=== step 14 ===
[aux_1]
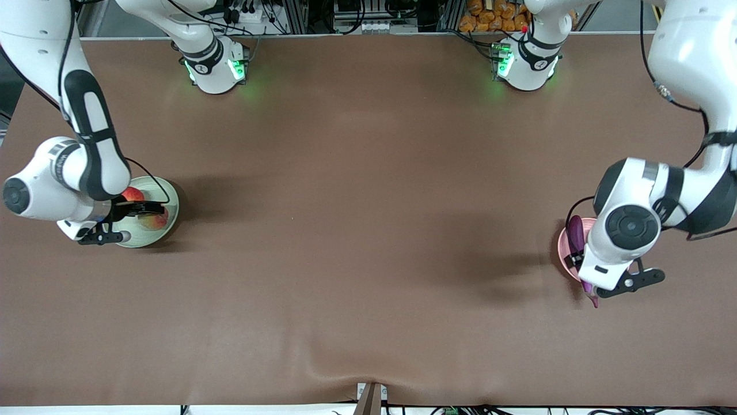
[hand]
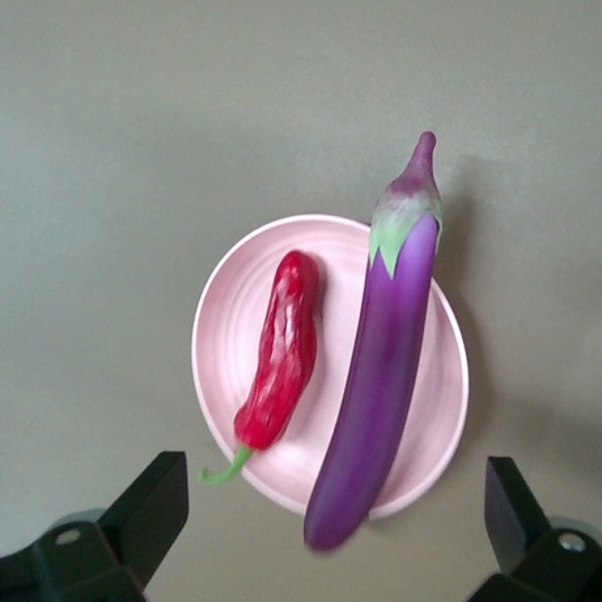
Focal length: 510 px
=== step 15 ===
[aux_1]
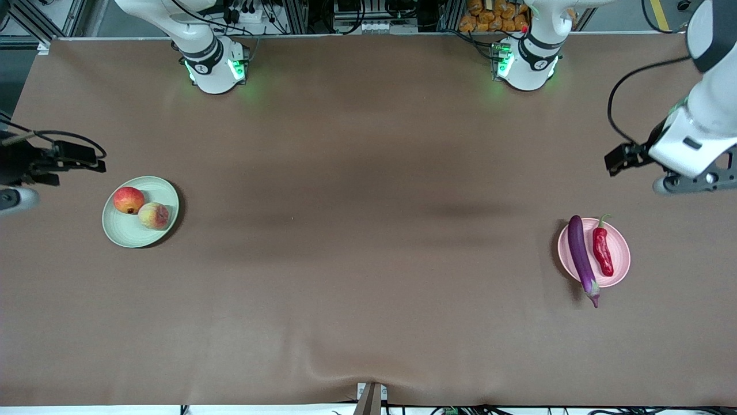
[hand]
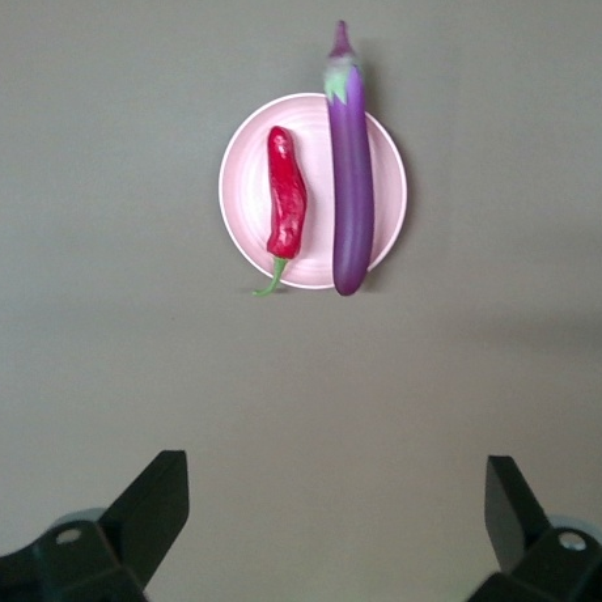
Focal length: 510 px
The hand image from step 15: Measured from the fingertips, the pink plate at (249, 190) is 0.44 meters away.
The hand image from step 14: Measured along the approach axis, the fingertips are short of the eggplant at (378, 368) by 0.10 meters.
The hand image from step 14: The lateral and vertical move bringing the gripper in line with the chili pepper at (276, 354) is 0.05 meters left and 0.01 meters up.
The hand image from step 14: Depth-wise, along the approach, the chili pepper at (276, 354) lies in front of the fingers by 0.16 meters.
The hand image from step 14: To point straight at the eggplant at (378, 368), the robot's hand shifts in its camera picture up.
